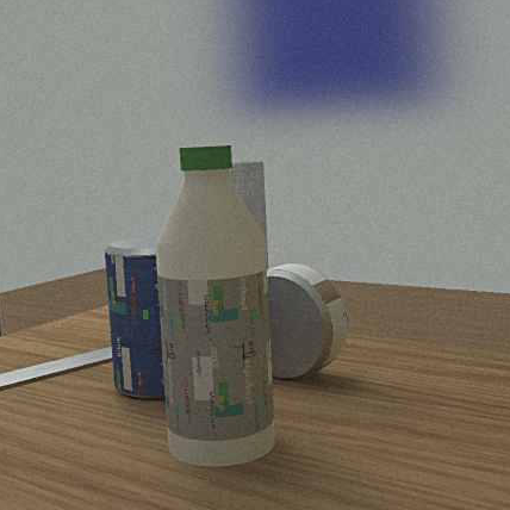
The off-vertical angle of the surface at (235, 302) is 0°.
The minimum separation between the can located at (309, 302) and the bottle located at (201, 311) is 8 cm.
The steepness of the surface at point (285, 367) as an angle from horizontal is 90°.
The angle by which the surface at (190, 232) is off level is 62°.
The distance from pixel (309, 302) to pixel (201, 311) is 14 cm.
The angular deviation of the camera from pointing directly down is 81°.
